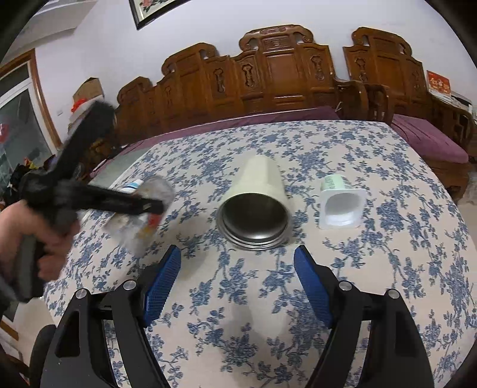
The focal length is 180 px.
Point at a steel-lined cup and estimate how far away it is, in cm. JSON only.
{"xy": [254, 213], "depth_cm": 25.0}
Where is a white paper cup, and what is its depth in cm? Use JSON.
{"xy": [342, 201], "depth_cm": 21.2}
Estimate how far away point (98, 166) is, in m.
1.360
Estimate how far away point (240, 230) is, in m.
0.247
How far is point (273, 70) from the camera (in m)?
1.003
